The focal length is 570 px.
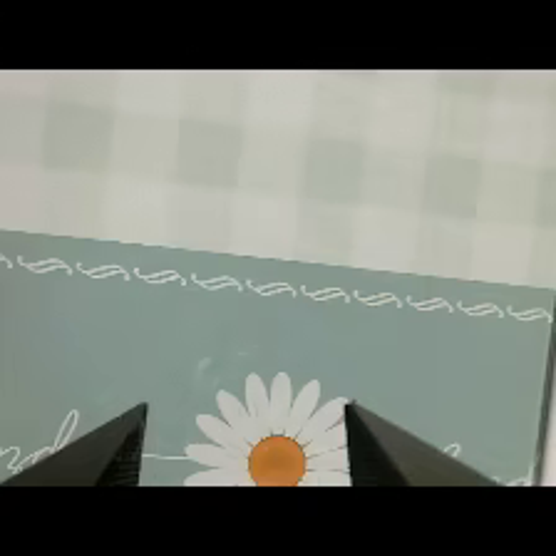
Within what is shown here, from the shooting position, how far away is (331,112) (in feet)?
1.220

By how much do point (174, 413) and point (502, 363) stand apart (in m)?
0.226

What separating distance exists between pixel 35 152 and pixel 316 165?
17.7 cm

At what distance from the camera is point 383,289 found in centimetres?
38.2

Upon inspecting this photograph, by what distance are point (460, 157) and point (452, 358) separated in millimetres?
136

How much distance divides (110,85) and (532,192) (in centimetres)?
28.8

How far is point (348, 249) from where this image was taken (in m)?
0.378

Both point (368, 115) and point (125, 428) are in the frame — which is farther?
point (368, 115)

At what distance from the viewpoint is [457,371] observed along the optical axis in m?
0.389

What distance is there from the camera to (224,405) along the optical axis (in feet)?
1.225

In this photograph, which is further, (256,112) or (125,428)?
(256,112)

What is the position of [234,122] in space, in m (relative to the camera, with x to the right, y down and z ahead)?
(-0.004, -0.120, 0.365)

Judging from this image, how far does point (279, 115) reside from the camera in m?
0.368

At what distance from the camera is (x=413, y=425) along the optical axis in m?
0.388

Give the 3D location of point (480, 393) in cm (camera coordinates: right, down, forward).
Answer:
(16.4, 5.7, 39.2)

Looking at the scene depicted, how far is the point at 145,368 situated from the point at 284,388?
9.2cm

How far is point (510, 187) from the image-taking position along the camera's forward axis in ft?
1.270

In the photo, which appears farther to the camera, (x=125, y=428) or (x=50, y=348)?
(x=50, y=348)

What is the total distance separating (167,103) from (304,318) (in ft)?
0.537

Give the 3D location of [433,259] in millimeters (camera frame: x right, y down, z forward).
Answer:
(129, -34, 384)

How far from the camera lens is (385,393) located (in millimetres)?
385
